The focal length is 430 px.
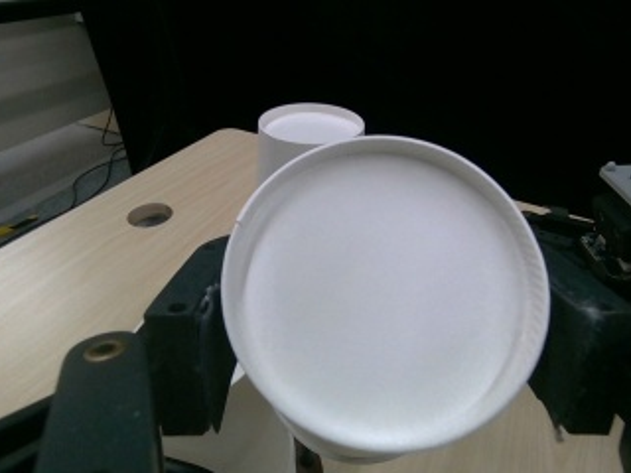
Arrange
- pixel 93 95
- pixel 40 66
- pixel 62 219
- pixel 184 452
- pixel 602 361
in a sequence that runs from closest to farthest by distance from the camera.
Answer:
pixel 602 361 → pixel 184 452 → pixel 62 219 → pixel 40 66 → pixel 93 95

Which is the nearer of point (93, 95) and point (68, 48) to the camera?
point (68, 48)

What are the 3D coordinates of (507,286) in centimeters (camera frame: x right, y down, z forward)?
(3.2, 0.8, 7.0)

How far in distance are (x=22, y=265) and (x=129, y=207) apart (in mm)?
124

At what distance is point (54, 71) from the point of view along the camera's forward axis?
5.091 ft

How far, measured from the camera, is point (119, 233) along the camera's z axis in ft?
1.53

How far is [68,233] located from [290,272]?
0.47 metres

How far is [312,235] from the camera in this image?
7.6 centimetres

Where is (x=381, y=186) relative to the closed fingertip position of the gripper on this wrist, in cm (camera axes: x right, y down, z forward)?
(-0.2, -1.7, -3.6)

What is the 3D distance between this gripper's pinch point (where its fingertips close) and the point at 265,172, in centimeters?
11.5

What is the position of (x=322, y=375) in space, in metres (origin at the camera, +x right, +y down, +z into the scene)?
(0.001, 0.022, 0.068)

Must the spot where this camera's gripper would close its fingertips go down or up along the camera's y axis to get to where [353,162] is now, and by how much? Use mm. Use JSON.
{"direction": "up", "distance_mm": 21}

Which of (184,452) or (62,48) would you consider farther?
(62,48)

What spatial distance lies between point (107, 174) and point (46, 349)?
177.9 cm

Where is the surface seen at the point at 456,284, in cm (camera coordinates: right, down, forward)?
(2.4, 0.8, 7.2)

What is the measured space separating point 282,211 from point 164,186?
1.681ft

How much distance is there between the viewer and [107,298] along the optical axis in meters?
0.39

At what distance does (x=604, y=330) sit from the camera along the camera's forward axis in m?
0.06

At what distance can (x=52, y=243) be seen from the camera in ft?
1.48

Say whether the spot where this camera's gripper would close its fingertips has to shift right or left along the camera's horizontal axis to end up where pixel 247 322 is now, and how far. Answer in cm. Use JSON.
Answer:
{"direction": "left", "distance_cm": 2.5}

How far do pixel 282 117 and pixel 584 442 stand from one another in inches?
11.68

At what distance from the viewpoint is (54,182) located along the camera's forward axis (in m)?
1.83

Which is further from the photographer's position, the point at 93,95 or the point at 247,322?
the point at 93,95

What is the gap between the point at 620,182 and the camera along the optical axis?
25.6cm

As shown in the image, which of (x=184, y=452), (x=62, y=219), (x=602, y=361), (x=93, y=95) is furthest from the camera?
(x=93, y=95)

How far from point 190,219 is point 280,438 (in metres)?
0.34

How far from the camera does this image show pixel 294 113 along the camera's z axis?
231mm
